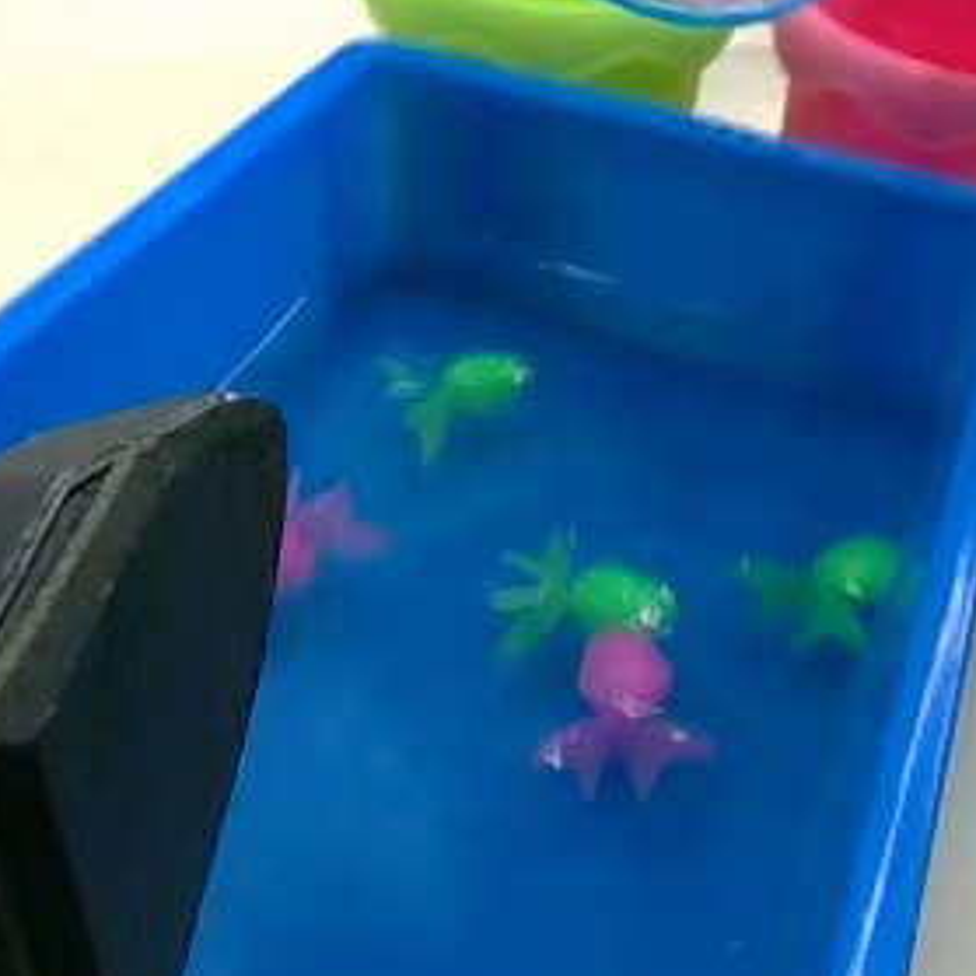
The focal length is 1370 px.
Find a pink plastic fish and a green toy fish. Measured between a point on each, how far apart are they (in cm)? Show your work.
Pink plastic fish: pixel (624, 669), depth ~ 27.6 cm
Green toy fish: pixel (848, 582), depth ~ 29.5 cm
Gap across the image ~ 5.1 cm
Depth gap = 29.5 - 27.6 = 1.9 cm
Distance = sqrt(gap across the image**2 + depth gap**2) = sqrt(5.1**2 + 1.9**2) = 5.4 cm
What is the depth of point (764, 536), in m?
0.322
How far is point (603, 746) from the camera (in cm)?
26.8
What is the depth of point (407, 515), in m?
0.316
